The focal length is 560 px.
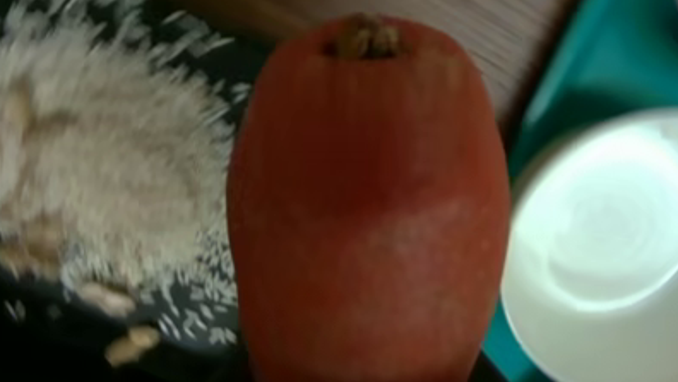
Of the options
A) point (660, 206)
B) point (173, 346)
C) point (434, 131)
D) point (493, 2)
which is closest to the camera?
point (434, 131)

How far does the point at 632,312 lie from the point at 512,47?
137 mm

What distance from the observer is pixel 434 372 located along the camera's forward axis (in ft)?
0.22

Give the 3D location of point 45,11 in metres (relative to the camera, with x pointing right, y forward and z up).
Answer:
(-0.119, 0.225, 0.073)

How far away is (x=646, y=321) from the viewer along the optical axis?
9.98 inches

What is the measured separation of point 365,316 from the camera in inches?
2.46

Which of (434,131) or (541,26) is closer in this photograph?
(434,131)

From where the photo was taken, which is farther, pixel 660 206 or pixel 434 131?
pixel 660 206

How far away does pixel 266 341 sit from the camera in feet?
0.23

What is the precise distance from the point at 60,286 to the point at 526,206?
0.705ft

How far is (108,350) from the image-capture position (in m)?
0.27

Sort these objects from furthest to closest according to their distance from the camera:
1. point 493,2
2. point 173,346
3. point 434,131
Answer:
1. point 173,346
2. point 493,2
3. point 434,131

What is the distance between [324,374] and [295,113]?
0.101 feet

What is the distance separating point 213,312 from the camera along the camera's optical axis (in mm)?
269

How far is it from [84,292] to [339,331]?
23.2cm

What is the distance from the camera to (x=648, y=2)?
0.725 ft

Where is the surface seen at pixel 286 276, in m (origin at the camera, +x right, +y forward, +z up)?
(-0.006, 0.064, -0.010)

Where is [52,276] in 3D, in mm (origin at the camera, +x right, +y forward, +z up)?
(-130, 260, -39)

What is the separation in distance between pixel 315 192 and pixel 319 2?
0.18 metres

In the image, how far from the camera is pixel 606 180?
244 millimetres

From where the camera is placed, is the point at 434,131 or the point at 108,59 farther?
the point at 108,59

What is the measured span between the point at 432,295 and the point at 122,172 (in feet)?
0.67

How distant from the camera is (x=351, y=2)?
0.23m
